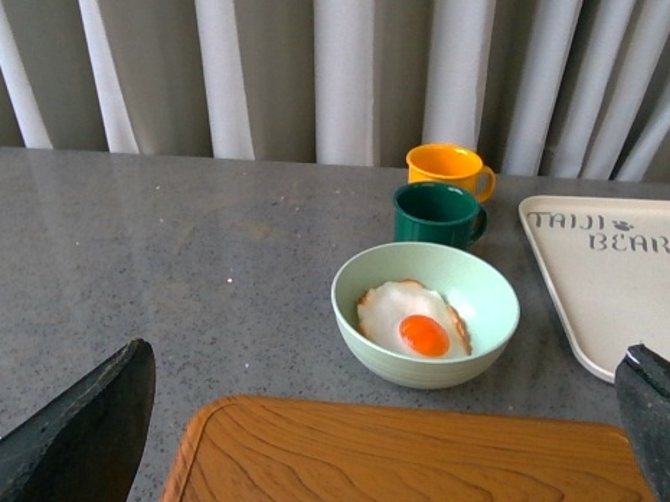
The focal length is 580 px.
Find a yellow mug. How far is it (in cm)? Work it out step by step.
Pixel: (453, 165)
Endpoints: (406, 156), (495, 180)
Span in pixels = sqrt((495 - 406)^2 + (180 - 156)^2) = 92 px
Actual span: about 9.7 cm
Distance from the camera = focal length * actual span / span in pixels = 580 * 9.7 / 92 = 61.2 cm
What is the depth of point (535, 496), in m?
0.32
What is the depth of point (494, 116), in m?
0.69
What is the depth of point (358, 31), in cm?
60.4
